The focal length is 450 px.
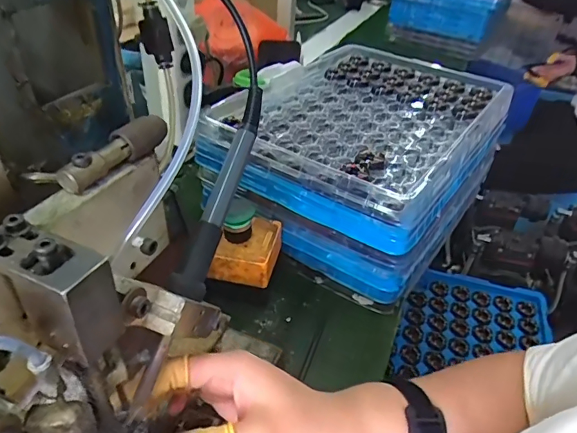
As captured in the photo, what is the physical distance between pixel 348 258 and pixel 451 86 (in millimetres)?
335

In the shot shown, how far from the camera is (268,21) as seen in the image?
0.796 metres

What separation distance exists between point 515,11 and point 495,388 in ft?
4.187

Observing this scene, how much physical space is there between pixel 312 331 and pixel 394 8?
1090 mm

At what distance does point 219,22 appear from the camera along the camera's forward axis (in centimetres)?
78.6

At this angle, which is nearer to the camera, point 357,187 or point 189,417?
point 189,417

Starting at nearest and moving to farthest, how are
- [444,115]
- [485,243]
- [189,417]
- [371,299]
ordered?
[189,417]
[371,299]
[444,115]
[485,243]

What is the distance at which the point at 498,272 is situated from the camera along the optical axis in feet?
2.953

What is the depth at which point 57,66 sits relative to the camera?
30.6cm

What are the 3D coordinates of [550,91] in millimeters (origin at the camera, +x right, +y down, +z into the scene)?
(935, -447, 1574)

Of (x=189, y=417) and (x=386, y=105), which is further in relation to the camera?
(x=386, y=105)

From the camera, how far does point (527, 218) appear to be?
1.006m

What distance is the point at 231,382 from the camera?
27.4 centimetres

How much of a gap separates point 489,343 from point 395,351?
6.33 inches

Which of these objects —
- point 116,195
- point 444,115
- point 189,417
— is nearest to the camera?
point 116,195

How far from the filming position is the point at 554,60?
52.51 inches

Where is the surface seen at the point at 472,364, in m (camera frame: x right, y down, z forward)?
(0.159, 0.127, 0.382)

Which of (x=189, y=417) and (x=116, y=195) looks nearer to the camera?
(x=116, y=195)

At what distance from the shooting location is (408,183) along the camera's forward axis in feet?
1.471

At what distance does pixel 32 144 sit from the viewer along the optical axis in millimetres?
237

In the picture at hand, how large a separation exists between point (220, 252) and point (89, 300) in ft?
0.948

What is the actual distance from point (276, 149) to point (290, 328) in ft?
0.602

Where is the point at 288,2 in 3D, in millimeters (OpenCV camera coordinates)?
(0, -430, 907)
